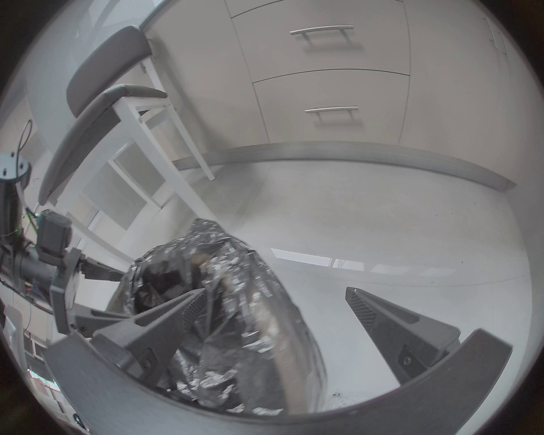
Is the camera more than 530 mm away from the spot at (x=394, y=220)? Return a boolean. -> false
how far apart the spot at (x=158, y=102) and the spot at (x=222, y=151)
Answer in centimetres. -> 40.0
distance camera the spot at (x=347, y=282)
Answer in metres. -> 0.283
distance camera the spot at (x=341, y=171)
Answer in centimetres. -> 50.0
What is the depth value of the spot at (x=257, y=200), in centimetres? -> 50.6
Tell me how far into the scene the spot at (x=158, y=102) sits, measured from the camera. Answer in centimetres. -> 28.6
